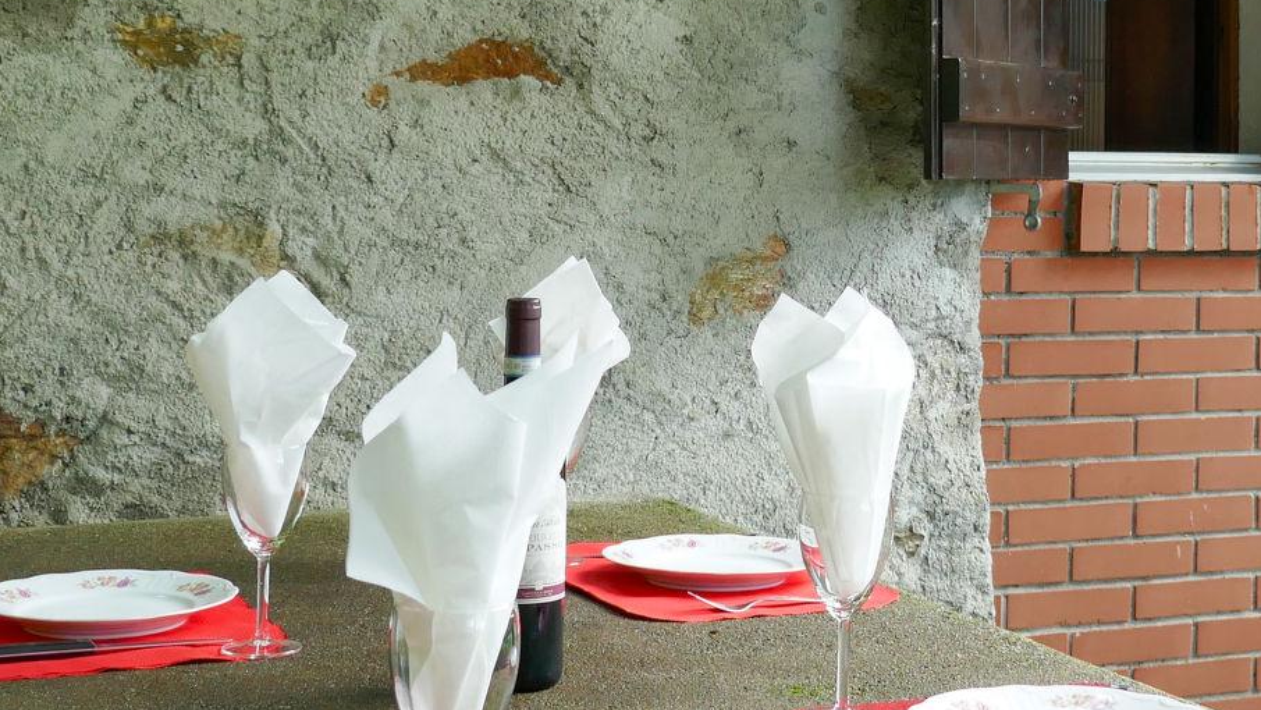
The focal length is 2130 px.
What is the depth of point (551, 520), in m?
1.642
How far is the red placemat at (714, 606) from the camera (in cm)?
203.7
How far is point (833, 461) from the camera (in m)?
1.544
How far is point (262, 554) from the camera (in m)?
1.803
